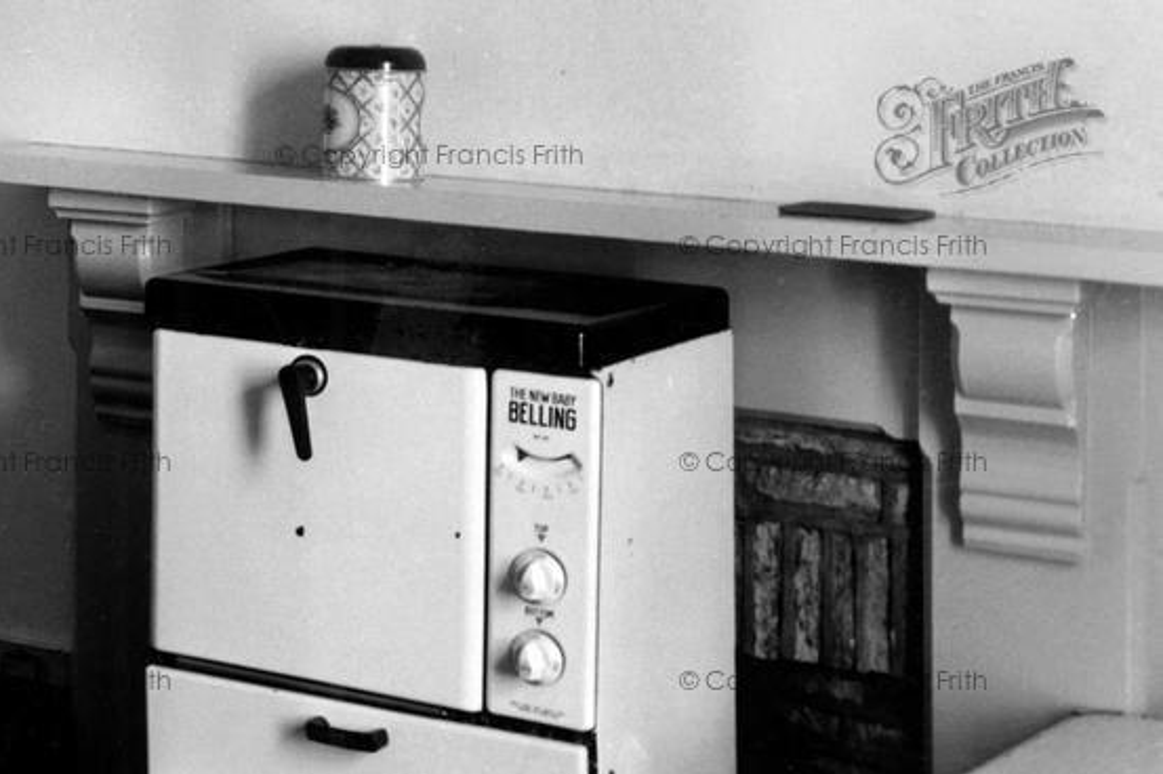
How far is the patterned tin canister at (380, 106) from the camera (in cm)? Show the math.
Endpoints: (374, 44), (374, 182)
True size ≈ 15.6 cm
Size in the image = 182 - 44 = 138 px
Focal length ≈ 2200 px
Distance from the camera = focal length · true size / size in the image = 2200 · 15.6 / 138 = 248.7 cm
